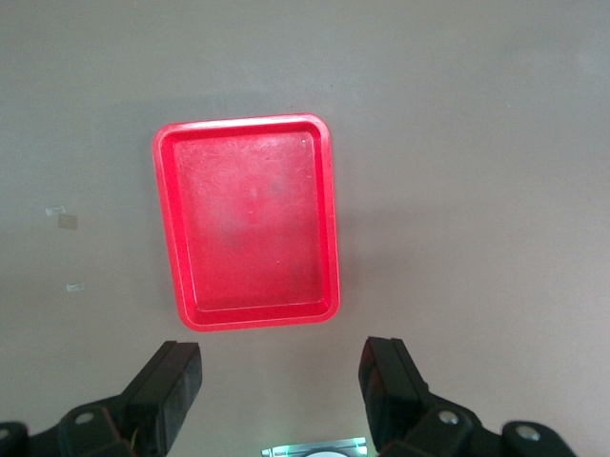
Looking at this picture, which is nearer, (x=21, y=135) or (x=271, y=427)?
(x=21, y=135)

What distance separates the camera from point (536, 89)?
0.566m

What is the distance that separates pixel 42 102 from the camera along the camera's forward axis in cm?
55.1

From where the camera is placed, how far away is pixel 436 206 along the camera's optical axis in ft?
1.974

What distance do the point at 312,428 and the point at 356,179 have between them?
0.470 metres

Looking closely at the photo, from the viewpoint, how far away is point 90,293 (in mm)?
618

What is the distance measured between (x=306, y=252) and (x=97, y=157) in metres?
0.361

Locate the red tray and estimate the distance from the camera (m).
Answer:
[329, 219], 0.573 m

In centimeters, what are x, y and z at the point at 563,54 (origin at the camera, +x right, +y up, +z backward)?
(39.0, 26.7, -55.6)

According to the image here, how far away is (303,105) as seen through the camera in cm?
56.2

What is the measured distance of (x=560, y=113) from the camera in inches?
22.62

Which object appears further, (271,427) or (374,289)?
(271,427)

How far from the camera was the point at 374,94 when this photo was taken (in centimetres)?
56.2

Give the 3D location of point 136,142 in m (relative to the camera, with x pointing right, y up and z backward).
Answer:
(-0.264, 0.136, -0.568)

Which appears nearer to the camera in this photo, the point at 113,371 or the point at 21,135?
the point at 21,135

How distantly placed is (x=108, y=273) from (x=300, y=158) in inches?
14.67

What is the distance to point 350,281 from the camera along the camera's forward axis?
62.6 centimetres

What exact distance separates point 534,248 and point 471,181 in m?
0.165
